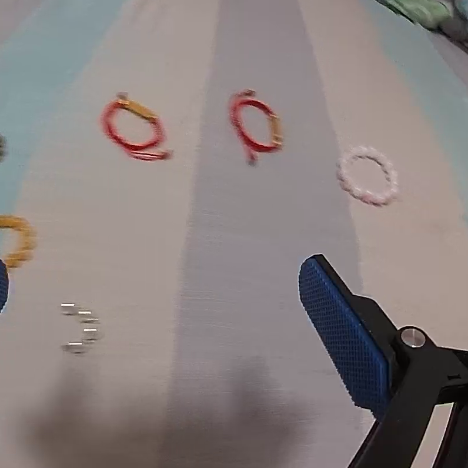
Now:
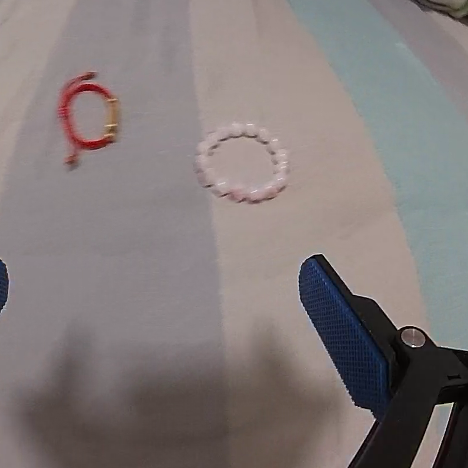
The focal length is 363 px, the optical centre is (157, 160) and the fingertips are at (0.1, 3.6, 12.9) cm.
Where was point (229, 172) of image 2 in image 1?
[361, 182]
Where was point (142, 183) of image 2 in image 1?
[304, 182]
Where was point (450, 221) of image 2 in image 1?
out of view
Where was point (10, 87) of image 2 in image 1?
[182, 91]
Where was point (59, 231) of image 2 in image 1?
[247, 211]
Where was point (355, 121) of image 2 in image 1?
[438, 157]
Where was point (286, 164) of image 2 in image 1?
[396, 181]
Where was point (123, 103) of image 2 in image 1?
[280, 120]
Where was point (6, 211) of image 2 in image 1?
[200, 192]
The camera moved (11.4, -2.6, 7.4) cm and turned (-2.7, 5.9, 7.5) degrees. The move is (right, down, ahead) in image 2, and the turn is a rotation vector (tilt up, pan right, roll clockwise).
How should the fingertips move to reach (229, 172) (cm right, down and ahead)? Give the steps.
In image 1: (361, 182)
Lens distortion: too large to triangulate
Depth ≈ 25.8 cm
Right of the camera = (x − centre x) × depth ÷ focal length = (229 − 157) × 25.8 ÷ 363 = 5.1 cm
Down from the camera = (y − centre y) × depth ÷ focal length = (172 − 160) × 25.8 ÷ 363 = 0.9 cm
From the fingertips = (right, down, depth) − fingertips = (5.1, 0.9, 25.8) − (0.1, 3.6, 12.9) = (5.0, -2.7, 12.9) cm
Between the fingers? no
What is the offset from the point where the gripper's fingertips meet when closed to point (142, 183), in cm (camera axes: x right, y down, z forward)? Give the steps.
In image 1: (304, 182)
Lens distortion: too large to triangulate
Depth ≈ 25.5 cm
Right of the camera = (x − centre x) × depth ÷ focal length = (142 − 157) × 25.5 ÷ 363 = -1.1 cm
Down from the camera = (y − centre y) × depth ÷ focal length = (183 − 160) × 25.5 ÷ 363 = 1.6 cm
From the fingertips = (right, down, depth) − fingertips = (-1.1, 1.6, 25.5) − (0.1, 3.6, 12.9) = (-1.2, -2.0, 12.6) cm
Between the fingers? no
